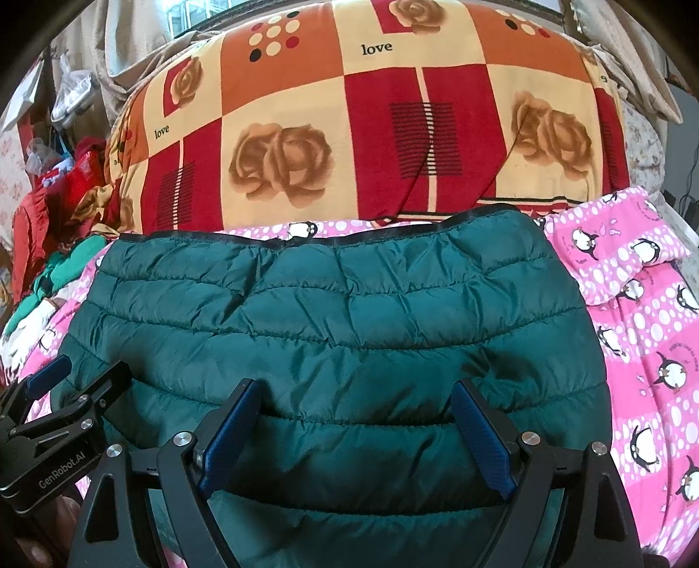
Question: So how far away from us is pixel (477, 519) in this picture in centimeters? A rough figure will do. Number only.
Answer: 8

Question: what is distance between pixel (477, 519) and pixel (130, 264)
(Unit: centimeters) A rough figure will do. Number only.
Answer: 33

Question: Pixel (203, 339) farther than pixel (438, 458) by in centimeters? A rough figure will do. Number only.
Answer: 4

